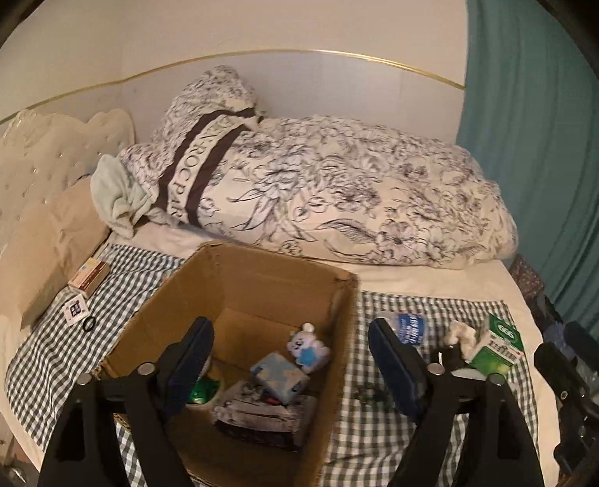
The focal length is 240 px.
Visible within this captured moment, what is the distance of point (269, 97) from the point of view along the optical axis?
1.054 m

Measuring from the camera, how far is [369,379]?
0.322 metres

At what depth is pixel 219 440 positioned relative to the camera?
22.2 cm

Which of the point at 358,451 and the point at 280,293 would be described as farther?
the point at 280,293

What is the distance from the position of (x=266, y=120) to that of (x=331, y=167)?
18.40 inches

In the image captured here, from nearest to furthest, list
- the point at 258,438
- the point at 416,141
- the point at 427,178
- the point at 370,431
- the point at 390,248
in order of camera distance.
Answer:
the point at 258,438, the point at 370,431, the point at 390,248, the point at 427,178, the point at 416,141

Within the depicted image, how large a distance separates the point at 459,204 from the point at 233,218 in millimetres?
587

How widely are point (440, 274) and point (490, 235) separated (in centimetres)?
22.0

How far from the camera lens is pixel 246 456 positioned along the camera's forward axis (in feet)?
0.685

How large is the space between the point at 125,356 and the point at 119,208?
525mm

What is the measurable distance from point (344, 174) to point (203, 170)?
325 millimetres

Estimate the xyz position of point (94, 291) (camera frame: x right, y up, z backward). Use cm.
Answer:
(-47.7, -10.5, -39.9)

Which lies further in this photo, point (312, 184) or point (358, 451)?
point (312, 184)

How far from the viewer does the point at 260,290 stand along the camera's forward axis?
14.48 inches

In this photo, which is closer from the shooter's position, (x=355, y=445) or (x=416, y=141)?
(x=355, y=445)

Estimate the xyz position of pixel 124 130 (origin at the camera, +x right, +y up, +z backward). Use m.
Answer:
(-1.154, 0.783, -1.163)

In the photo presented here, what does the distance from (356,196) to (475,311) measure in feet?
1.270

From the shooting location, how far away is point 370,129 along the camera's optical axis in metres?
0.679

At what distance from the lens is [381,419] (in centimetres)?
26.5

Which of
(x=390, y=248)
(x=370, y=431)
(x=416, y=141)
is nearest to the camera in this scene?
(x=370, y=431)

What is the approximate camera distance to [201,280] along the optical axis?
0.335 meters

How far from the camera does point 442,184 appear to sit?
1.934 feet

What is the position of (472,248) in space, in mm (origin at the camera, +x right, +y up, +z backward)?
(467, -6, -527)
